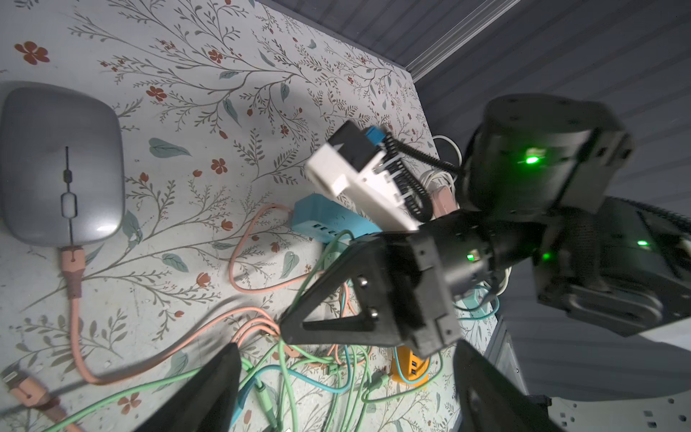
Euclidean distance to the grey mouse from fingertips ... 8.5 inches
